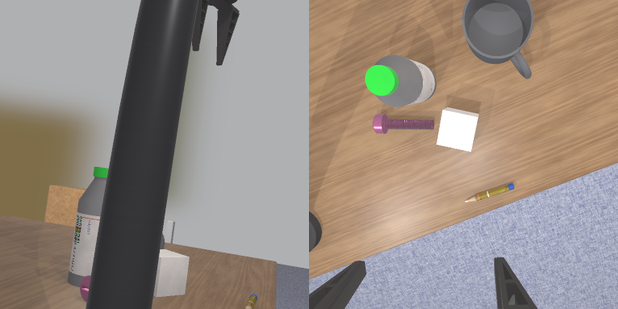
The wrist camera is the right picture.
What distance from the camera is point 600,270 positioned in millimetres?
1156

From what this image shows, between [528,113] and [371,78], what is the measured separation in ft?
0.802

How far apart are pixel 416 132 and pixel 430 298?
1.063 meters

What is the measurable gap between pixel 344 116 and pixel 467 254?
2.985 feet

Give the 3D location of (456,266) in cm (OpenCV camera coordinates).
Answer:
(-2.9, 48.9, 120.7)

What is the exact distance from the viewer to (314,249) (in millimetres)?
519

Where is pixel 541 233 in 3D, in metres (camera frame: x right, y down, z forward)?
(0.329, 0.331, 1.137)

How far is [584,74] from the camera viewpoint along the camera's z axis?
407 millimetres

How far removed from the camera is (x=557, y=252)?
1.152m

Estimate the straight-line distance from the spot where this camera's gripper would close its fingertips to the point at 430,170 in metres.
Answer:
0.337

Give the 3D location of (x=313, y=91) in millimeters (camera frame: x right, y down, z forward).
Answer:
(-237, -101, 448)

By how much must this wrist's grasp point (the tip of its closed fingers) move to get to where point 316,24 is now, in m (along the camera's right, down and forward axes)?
(-0.203, -0.248, 0.293)

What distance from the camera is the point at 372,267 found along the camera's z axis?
1241 mm

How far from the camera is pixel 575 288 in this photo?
3.893 ft

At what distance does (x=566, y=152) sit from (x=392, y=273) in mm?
1075

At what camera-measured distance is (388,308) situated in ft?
4.226

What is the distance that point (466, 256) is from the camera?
1191mm

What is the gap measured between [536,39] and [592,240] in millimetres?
998

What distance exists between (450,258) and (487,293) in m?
0.237

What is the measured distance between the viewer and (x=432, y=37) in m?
0.414
